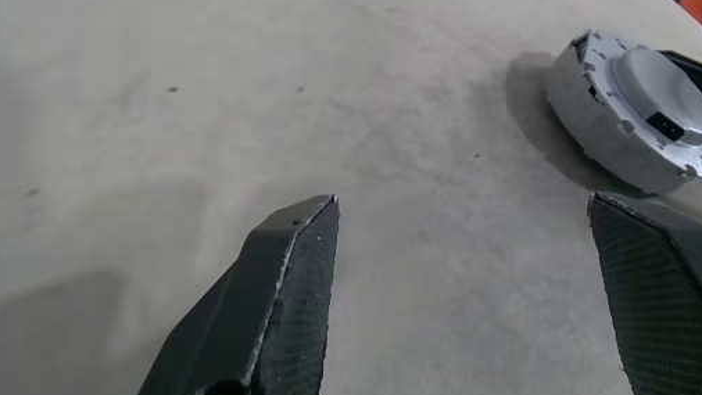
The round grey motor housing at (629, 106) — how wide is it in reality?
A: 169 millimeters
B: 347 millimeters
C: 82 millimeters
C
